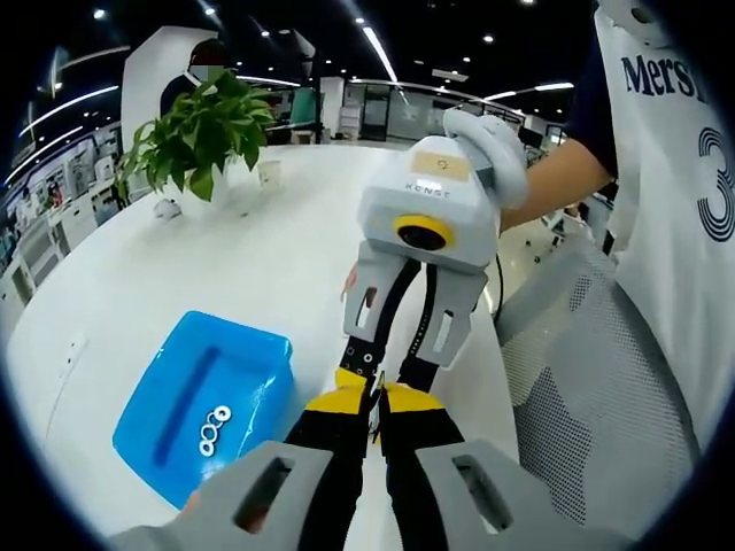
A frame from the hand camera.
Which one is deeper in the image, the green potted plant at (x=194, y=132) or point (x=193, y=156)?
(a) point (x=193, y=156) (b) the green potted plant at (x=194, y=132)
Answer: a
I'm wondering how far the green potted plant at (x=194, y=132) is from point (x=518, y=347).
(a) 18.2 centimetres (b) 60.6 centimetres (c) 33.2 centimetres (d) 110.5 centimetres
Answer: b
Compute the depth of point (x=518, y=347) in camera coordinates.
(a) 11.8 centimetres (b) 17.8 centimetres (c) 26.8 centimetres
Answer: c
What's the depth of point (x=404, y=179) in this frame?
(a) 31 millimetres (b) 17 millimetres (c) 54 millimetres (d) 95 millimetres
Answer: d
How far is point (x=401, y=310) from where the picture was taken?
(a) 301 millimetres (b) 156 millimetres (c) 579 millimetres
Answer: a
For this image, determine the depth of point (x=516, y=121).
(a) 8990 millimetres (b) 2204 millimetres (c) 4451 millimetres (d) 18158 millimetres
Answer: c
